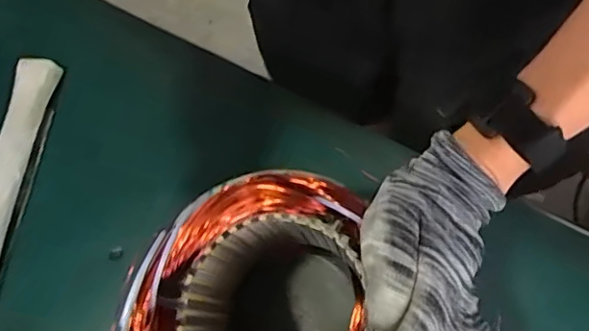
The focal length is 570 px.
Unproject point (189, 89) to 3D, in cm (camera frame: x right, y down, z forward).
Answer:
(-10.2, -7.7, 58.6)

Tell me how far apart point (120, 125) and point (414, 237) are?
0.365 m

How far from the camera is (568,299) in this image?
441mm

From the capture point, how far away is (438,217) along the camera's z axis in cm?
28.1

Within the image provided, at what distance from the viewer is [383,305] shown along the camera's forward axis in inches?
10.42

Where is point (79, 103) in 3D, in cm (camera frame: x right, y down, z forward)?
(-19.3, -5.9, 54.8)

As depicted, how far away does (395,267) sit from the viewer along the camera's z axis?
0.872ft

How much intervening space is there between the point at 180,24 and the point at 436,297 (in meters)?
1.247

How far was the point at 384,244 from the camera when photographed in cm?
27.4

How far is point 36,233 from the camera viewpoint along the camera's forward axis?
506 mm

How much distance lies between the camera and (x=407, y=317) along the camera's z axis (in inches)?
10.27

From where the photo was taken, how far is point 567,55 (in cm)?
28.4

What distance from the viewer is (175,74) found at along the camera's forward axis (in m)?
0.589

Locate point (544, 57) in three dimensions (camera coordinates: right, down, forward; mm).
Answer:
(139, -60, 296)
